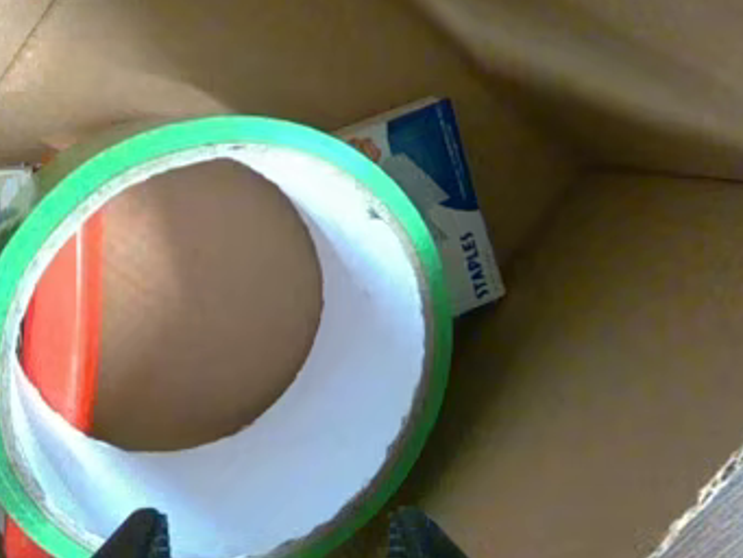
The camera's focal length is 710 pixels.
In gripper-forward terms, how far away is the tape roll seen at 269,491 from the tips?

About 53 millimeters

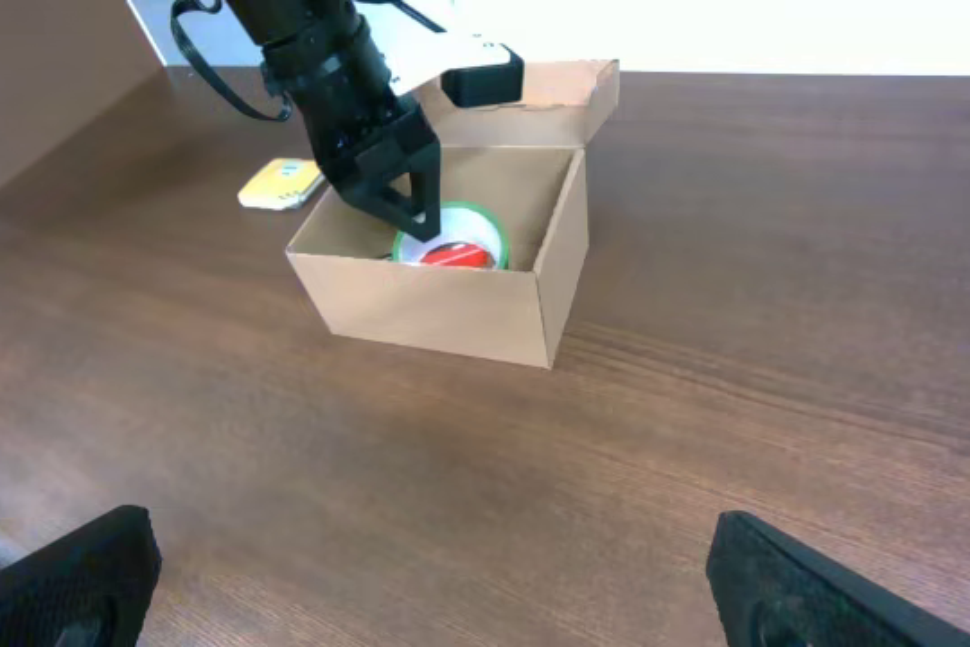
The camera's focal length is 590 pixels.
In gripper-forward terms, how far away is the tape roll seen at 469,225 from the tips?

About 378 millimeters

